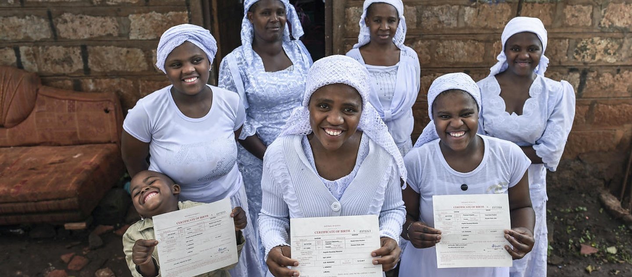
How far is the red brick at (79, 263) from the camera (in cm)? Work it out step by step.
Edge pixels: (68, 263), (88, 263)
Real span: about 17.9 cm
Span in pixels = 88 - 68 = 20 px
Focal length: about 410 px
Distance from the camera = focal length * real span / span in pixels = 410 * 17.9 / 20 = 366.9 cm
